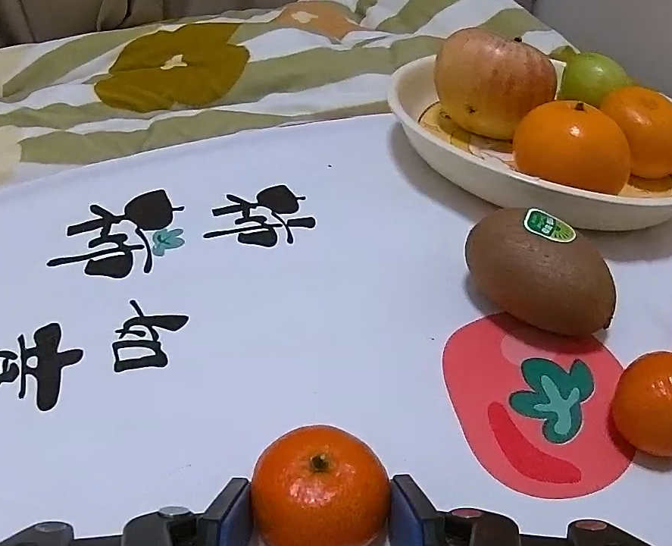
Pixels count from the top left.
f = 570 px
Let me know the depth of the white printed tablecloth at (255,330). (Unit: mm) 220 millimeters
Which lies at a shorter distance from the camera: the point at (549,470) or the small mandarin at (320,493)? the small mandarin at (320,493)
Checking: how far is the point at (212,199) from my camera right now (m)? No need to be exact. 0.29 meters
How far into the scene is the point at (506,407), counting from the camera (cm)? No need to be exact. 19 centimeters
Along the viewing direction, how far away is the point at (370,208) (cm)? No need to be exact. 28 centimeters
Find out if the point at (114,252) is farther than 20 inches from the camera nope
